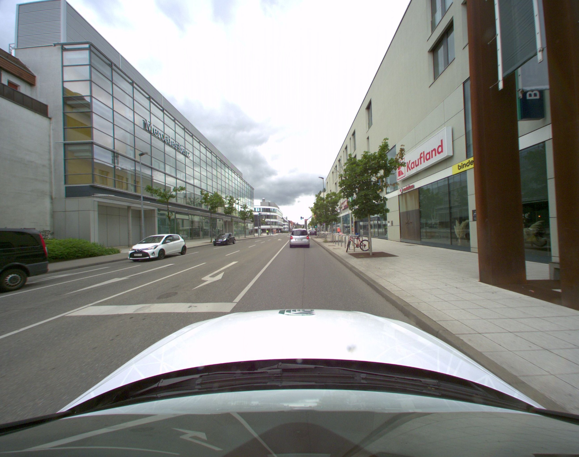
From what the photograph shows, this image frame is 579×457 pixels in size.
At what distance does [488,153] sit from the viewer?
198 inches

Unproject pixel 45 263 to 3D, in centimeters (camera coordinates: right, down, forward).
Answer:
(-837, 120, 732)

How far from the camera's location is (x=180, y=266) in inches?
394

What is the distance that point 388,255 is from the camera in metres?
10.5

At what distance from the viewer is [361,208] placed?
1119 centimetres

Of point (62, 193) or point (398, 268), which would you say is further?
point (62, 193)

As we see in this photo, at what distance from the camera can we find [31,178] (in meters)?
16.0

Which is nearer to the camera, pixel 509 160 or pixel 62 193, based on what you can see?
pixel 509 160

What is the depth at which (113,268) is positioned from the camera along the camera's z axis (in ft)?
34.1

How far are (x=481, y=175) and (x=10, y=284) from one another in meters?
13.2

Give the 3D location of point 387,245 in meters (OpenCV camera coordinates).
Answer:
(6.84, 1.28, 15.70)

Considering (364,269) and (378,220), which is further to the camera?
(378,220)

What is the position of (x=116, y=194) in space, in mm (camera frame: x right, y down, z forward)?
(-16155, -2902, 19757)

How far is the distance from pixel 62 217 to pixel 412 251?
2557cm

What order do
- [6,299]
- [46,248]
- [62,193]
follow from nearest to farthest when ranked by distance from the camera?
1. [6,299]
2. [46,248]
3. [62,193]

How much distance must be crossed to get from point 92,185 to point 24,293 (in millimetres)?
19537

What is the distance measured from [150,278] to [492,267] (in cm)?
995

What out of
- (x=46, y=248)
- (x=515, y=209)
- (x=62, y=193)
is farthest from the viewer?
(x=62, y=193)

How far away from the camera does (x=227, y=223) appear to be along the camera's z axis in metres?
50.2

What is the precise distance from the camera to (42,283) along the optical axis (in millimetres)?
7577

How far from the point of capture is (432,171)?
1302cm

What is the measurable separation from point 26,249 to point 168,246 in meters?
6.75

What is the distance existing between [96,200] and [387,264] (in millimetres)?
22379
